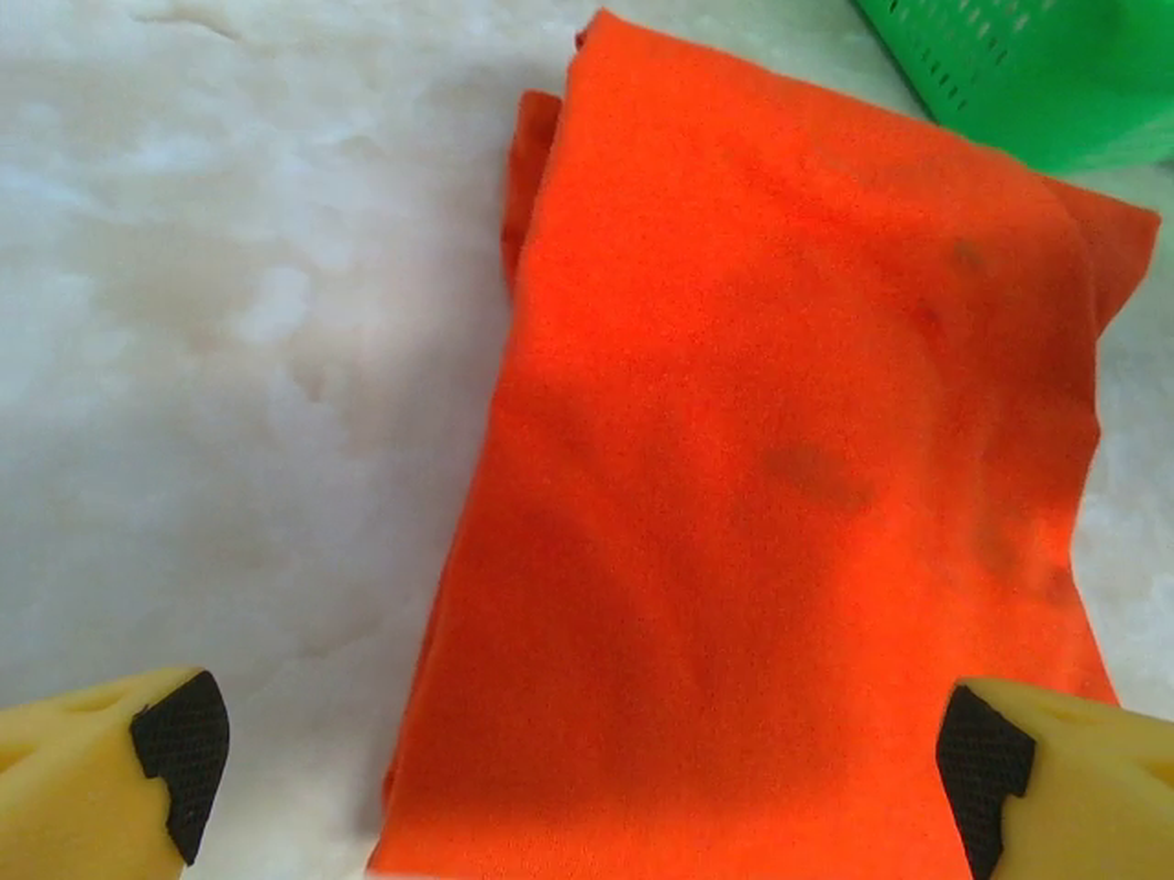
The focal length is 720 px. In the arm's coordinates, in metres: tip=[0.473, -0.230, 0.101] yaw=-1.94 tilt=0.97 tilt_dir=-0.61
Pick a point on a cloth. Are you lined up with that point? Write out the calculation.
Cloth: pixel (793, 439)
Where the gripper would land if lowered straight down: (482, 742)
Offset right in the picture ≈ 0.062 m
Offset up in the picture ≈ 0.065 m
Picture right, in the arm's axes = (cos(yaw), sin(yaw)) = (cos(-1.94), sin(-1.94)) = (-0.361, -0.933)
Picture up, in the arm's axes = (-sin(yaw), cos(yaw)) = (0.933, -0.361)
Move = offset right · picture right + offset up · picture up = 0.062 · (-0.361, -0.933) + 0.065 · (0.933, -0.361) = (0.038, -0.081) m
Goal = tip + move = (0.473, -0.230) + (0.038, -0.081) = (0.511, -0.311) m
Distance to move = √(0.038² + (-0.081)²) = 0.089 m
Lined up (within 0.02 m)? 0.089 ≥ 0.02, so no
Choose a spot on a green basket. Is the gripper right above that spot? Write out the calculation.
Green basket: pixel (1061, 83)
Where the gripper would land if lowered straight down: (482, 742)
Offset right in the picture ≈ 0.193 m
Offset up in the picture ≈ 0.229 m
Picture right, in the arm's axes = (cos(yaw), sin(yaw)) = (cos(-1.94), sin(-1.94)) = (-0.361, -0.933)
Picture up, in the arm's axes = (-sin(yaw), cos(yaw)) = (0.933, -0.361)
Move = offset right · picture right + offset up · picture up = 0.193 · (-0.361, -0.933) + 0.229 · (0.933, -0.361) = (0.144, -0.263) m
Goal = tip + move = (0.473, -0.230) + (0.144, -0.263) = (0.617, -0.493) m
Distance to move = √(0.144² + (-0.263)²) = 0.300 m
Lined up (within 0.02 m)? 0.300 ≥ 0.02, so no
